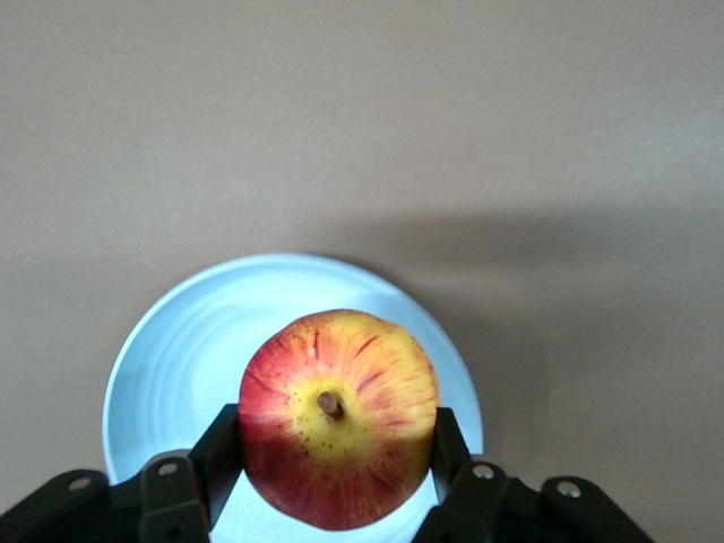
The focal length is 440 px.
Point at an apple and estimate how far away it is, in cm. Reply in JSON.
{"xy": [337, 385], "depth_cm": 13.6}
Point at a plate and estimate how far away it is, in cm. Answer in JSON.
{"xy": [180, 351], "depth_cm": 24.0}
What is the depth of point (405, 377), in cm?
13.7
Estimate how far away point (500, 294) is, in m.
0.236
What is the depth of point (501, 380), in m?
0.242
